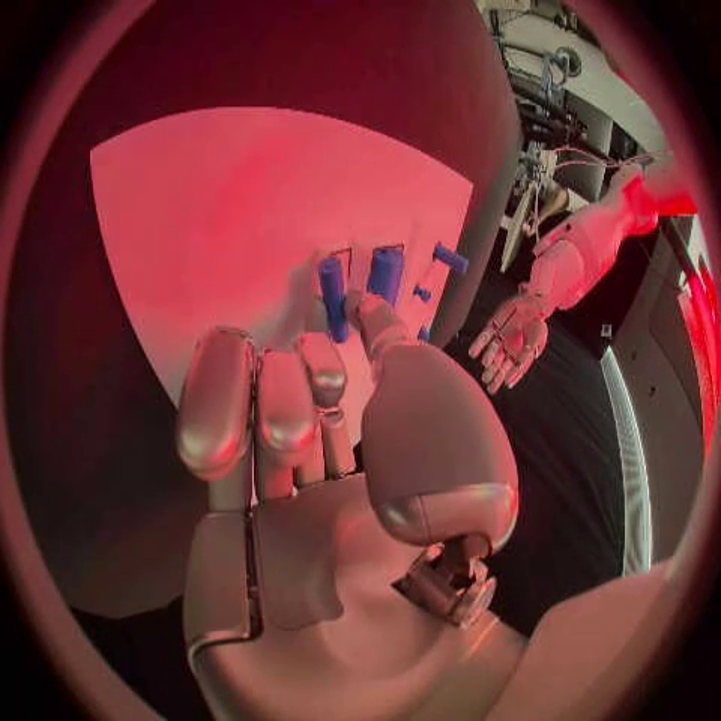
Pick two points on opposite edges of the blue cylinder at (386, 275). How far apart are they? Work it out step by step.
Physical span: about 2.3 cm
Edge pixels: (370, 272), (400, 278)
Apparent span = sqrt((400 - 370)^2 + (278 - 272)^2) = 31 px
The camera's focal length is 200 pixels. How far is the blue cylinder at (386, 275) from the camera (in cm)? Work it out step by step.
Distance from the camera = focal length * physical span / apparent span = 200 * 2.3 / 31 = 14.8 cm
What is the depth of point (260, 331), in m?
0.122
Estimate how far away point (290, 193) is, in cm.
9.3
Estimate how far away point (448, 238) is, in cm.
25.4
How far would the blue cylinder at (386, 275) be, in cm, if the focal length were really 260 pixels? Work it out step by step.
Distance from the camera = focal length * physical span / apparent span = 260 * 2.3 / 31 = 19.3 cm
